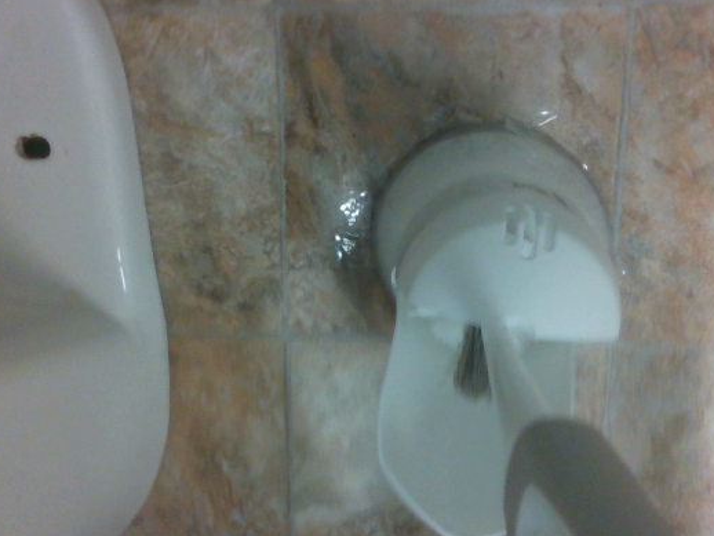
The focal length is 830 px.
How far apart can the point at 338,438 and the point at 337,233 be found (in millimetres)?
129

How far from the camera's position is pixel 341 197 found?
48.3 cm

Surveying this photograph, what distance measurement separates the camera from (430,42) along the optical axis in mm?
462

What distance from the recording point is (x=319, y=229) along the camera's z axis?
48.9 cm

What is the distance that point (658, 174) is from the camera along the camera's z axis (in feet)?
1.53

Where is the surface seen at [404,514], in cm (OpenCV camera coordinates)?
(3.0, 15.4, 52.2)

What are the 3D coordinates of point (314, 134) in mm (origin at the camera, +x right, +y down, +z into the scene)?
(-24, -77, 478)

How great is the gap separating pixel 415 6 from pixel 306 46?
6.4cm

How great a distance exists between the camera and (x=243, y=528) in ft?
1.75

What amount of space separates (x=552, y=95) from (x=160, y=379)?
0.908 ft

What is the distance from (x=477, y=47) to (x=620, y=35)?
0.251ft

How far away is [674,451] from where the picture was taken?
502mm

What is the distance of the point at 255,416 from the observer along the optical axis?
0.52 metres

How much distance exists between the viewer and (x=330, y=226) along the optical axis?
0.49m

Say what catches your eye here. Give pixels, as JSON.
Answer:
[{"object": "holder", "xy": [495, 259]}, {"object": "handle", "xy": [598, 507]}]
